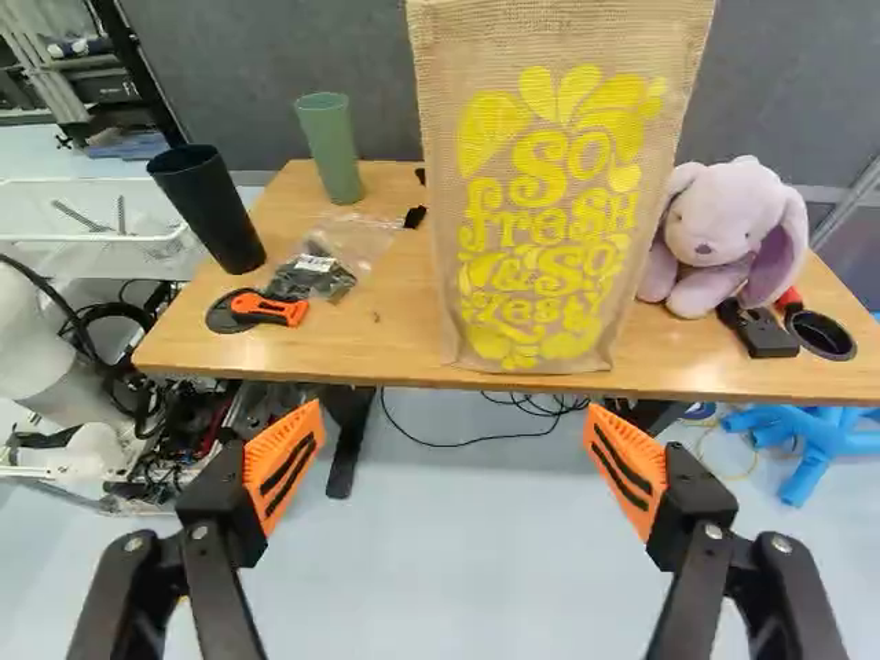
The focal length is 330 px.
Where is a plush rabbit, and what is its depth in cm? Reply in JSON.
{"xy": [729, 234], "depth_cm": 36.2}
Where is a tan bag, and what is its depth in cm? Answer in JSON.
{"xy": [543, 208], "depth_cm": 26.2}
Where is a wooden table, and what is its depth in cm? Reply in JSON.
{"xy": [399, 347], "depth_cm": 42.5}
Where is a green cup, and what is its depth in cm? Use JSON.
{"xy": [329, 145], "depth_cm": 55.4}
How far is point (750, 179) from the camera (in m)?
0.35
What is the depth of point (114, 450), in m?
0.59
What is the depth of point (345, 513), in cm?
90.4
